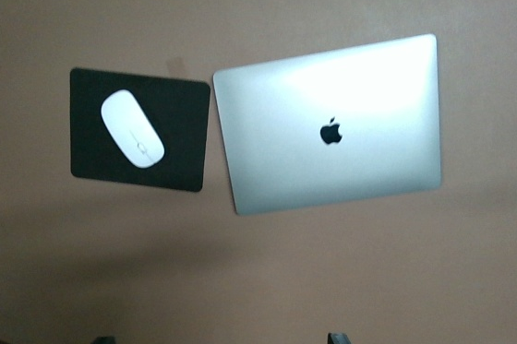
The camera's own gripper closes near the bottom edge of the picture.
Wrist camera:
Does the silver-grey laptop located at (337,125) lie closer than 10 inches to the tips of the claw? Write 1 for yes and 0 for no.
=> 0
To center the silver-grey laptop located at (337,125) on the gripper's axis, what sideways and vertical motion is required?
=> right 5.4 inches; up 5.8 inches
